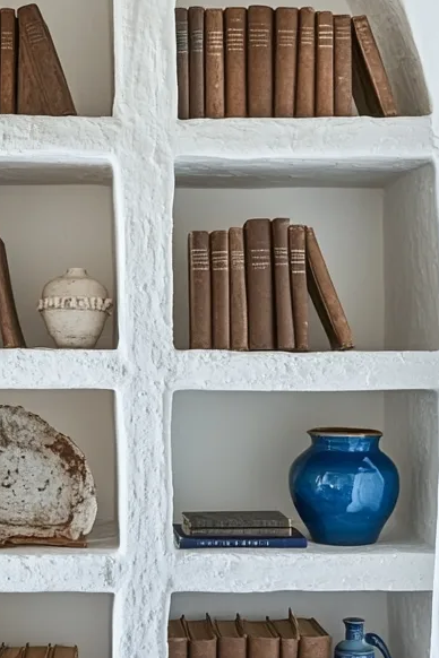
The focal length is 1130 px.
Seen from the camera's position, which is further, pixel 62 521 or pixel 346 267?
pixel 346 267

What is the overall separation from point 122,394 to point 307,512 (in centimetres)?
49

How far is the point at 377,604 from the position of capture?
2.65 metres

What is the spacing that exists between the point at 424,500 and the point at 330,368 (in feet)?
1.33

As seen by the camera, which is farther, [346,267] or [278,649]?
[346,267]

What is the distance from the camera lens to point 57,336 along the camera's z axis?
2.34 metres

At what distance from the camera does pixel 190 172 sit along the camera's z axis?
2.45 metres

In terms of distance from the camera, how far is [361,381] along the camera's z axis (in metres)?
2.33

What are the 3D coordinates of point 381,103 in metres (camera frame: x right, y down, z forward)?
(0.34, -0.47, 2.45)

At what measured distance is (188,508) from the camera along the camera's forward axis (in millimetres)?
2624

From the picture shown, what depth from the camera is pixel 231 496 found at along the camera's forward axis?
104 inches

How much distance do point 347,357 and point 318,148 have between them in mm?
429

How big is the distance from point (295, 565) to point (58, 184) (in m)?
1.02

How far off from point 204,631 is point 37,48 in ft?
4.23

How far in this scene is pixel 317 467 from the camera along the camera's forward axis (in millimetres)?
2394

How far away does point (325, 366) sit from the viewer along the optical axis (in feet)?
7.60

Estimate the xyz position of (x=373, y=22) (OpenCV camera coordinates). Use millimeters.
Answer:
(348, -699, 2661)

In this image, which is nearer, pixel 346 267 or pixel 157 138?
pixel 157 138

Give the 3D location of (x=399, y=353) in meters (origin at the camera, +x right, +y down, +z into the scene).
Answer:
(0.36, 0.05, 2.33)

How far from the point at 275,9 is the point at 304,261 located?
21.7 inches

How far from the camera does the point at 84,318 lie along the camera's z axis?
2332 mm
